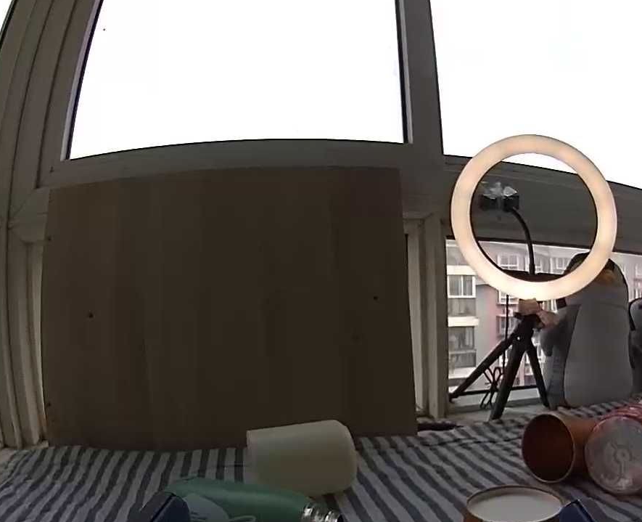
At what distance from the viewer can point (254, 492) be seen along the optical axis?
0.259 m

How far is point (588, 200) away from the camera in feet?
2.428

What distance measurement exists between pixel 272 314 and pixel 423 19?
24.55 inches

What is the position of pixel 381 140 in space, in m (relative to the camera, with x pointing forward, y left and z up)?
(0.750, -0.099, 0.210)

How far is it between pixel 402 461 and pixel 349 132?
0.528 m

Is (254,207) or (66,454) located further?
(254,207)

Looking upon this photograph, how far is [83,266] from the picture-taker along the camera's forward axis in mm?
595

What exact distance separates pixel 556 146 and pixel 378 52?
1.228ft

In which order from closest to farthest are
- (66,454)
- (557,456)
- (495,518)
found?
1. (495,518)
2. (557,456)
3. (66,454)

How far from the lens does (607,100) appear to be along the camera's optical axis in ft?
2.838

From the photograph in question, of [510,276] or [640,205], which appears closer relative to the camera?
[510,276]

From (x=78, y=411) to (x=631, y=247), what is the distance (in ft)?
3.488

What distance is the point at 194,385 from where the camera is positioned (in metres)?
0.575

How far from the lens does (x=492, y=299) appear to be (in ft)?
2.563

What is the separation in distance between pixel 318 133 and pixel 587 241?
53.2 centimetres

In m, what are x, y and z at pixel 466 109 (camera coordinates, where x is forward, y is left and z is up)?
(0.795, -0.263, 0.300)

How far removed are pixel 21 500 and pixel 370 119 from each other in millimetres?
747

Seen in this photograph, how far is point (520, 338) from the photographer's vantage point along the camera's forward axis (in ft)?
2.097

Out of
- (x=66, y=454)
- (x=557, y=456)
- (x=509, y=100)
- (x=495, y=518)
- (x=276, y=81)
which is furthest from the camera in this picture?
(x=509, y=100)

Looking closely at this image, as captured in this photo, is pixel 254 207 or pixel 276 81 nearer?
pixel 254 207

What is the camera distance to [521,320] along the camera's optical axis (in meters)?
0.648

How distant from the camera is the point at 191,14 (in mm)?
730

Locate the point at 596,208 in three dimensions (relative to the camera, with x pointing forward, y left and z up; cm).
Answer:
(55.4, -38.6, 9.6)
